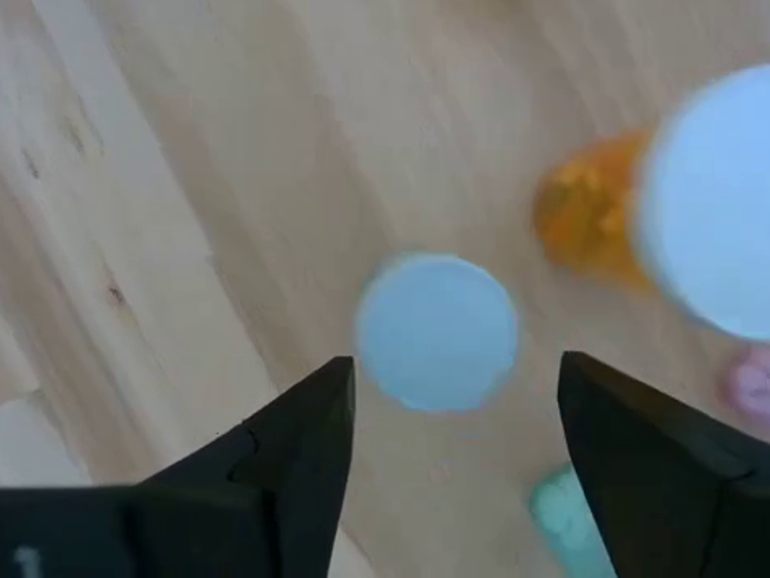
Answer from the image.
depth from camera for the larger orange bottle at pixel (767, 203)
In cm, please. 8 centimetres
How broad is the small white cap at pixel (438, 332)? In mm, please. 26 millimetres
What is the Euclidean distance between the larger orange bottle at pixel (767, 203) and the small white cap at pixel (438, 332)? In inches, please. 2 inches
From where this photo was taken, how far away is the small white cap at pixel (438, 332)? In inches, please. 3 inches
